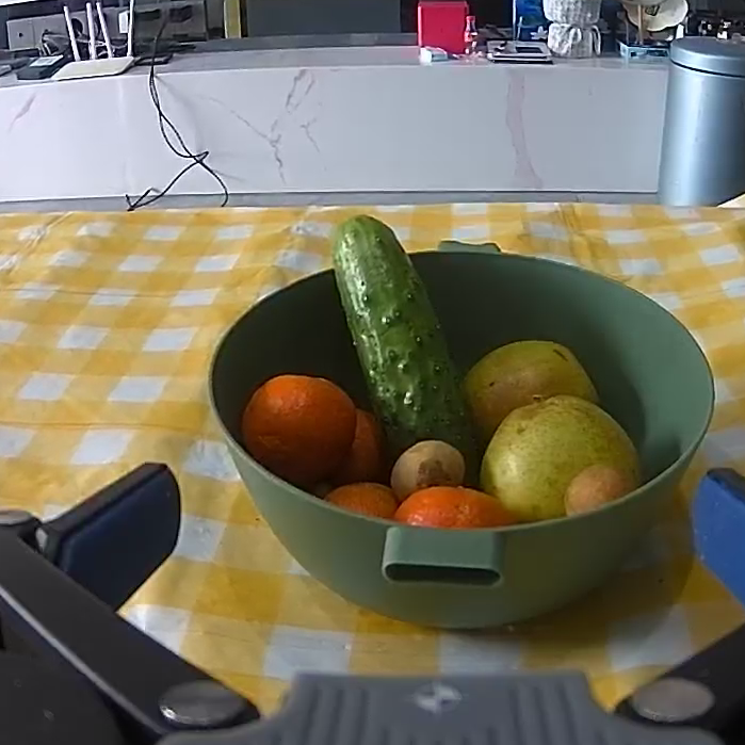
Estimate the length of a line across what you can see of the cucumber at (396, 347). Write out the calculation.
Real size: about 3.8 cm
Opposite edges: (358, 359), (444, 332)
Size in pixels = sqrt((444 - 358)^2 + (359 - 332)^2) = 90 px
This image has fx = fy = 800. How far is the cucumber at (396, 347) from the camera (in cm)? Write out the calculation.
Distance from the camera = focal length * real size / size in pixels = 800 * 3.8 / 90 = 33.8 cm
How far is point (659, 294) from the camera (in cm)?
52.8
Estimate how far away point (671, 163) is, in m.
1.68
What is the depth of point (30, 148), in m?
1.78
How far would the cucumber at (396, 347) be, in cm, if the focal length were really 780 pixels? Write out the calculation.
Distance from the camera = focal length * real size / size in pixels = 780 * 3.8 / 90 = 32.9 cm
